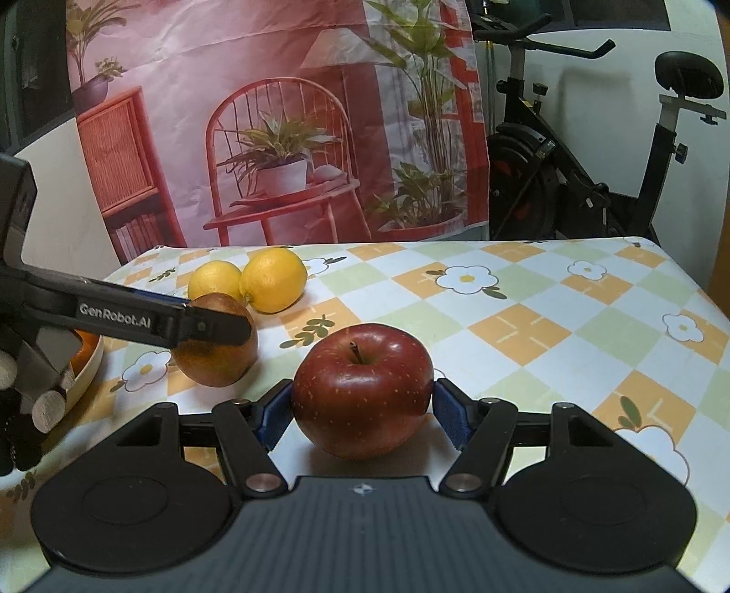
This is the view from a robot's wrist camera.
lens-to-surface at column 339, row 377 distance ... 11.6 cm
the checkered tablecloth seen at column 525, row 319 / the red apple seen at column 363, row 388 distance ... 17.0 cm
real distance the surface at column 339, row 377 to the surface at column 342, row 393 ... 0.6 cm
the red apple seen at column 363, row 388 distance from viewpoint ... 11.3 cm
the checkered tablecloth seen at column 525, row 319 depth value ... 23.3 cm
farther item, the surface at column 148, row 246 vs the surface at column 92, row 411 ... the surface at column 148, row 246
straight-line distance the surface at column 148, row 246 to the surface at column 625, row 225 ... 135.5 cm
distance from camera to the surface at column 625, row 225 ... 75.6 cm
